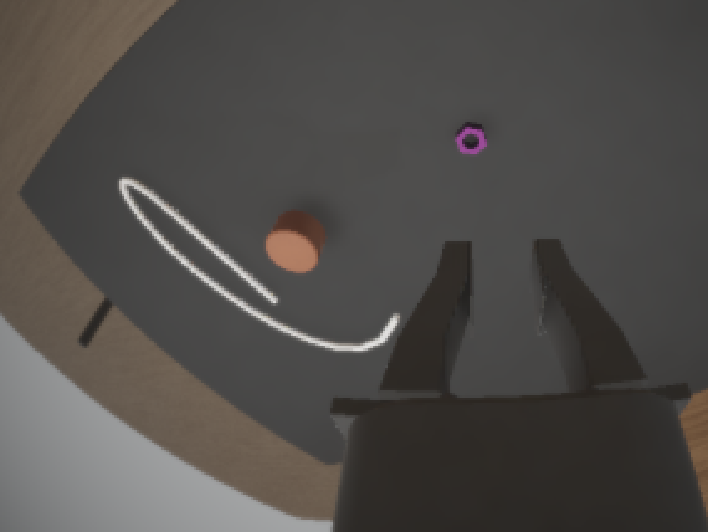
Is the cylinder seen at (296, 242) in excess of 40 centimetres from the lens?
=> no
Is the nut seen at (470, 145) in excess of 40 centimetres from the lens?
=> no
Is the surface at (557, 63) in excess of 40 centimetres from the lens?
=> no
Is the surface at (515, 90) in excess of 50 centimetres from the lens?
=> no
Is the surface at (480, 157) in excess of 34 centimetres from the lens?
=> no
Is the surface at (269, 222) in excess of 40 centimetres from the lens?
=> no
